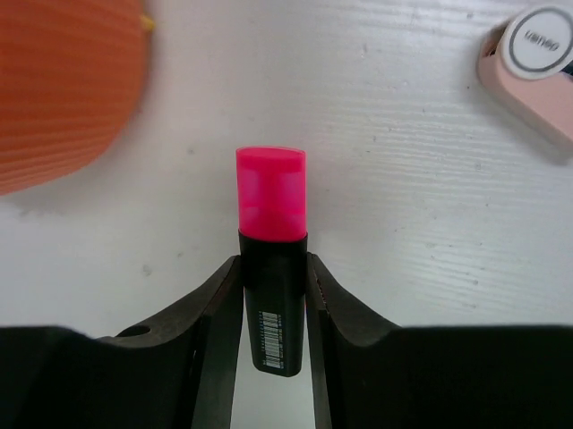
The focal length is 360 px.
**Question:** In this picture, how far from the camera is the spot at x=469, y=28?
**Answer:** 15.0 centimeters

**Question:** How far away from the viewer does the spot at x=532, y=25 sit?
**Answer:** 12.5 centimeters

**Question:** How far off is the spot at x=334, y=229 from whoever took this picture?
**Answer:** 18.9 centimeters

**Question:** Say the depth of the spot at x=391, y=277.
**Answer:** 19.1 centimeters

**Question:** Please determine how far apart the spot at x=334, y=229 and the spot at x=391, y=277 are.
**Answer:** 4.1 centimeters

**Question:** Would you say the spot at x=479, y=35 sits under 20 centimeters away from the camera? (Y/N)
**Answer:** Y

